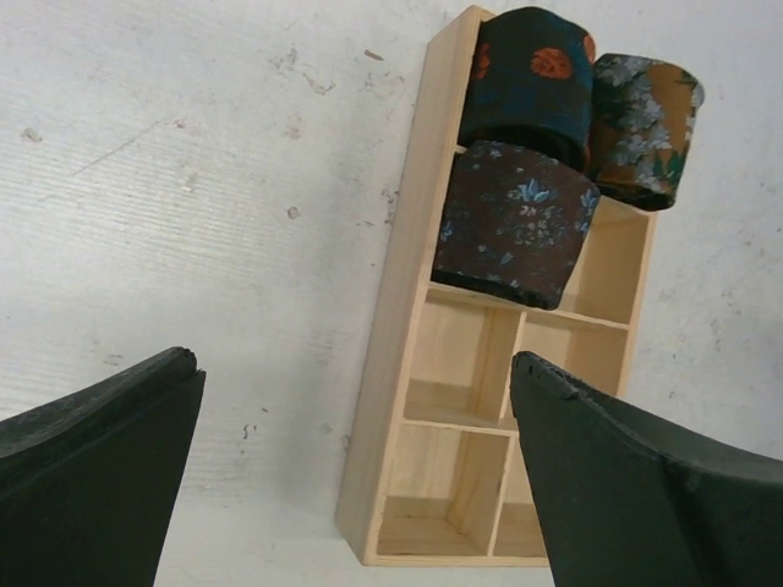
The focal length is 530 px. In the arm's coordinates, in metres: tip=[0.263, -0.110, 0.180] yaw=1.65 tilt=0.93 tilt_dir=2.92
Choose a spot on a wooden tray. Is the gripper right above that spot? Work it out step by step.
Wooden tray: pixel (436, 510)
Where the gripper would land: (254, 325)
Error right in the image ≈ 0.121 m
Error up in the image ≈ -0.126 m
Image right, in the arm's axes = (cos(yaw), sin(yaw)) = (cos(1.65), sin(1.65)) = (-0.079, 0.997)
Image up, in the arm's axes = (-sin(yaw), cos(yaw)) = (-0.997, -0.079)
Move = error right · image right + error up · image up = 0.121 · (-0.079, 0.997) + (-0.126) · (-0.997, -0.079) = (0.116, 0.131) m
Goal = tip + move = (0.263, -0.110) + (0.116, 0.131) = (0.379, 0.021) m
Length of the move = √(0.116² + 0.131²) = 0.175 m
Lined up (within 0.02 m)? 0.175 ≥ 0.02, so no
